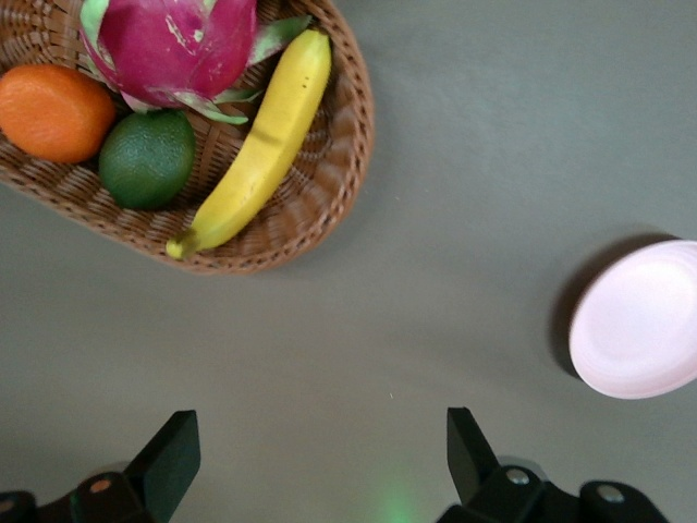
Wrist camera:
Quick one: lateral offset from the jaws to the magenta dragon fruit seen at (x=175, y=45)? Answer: 9.1 centimeters left.
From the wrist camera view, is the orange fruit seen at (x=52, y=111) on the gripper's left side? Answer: Yes.
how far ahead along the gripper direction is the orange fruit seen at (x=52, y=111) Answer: About 14.5 centimeters.
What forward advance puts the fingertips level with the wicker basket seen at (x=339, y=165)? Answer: About 19.4 centimeters.
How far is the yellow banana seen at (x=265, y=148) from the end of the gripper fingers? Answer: About 22.9 centimeters.
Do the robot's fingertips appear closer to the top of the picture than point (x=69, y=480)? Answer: Yes.
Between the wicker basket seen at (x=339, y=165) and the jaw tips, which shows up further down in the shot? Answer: The jaw tips.
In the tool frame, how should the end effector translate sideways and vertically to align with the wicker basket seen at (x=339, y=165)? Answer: 0.3 centimeters right, 11.8 centimeters up.
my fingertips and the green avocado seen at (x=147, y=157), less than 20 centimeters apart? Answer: No.
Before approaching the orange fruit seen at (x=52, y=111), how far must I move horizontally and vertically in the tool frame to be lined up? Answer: 19.4 centimeters left, 14.9 centimeters up.
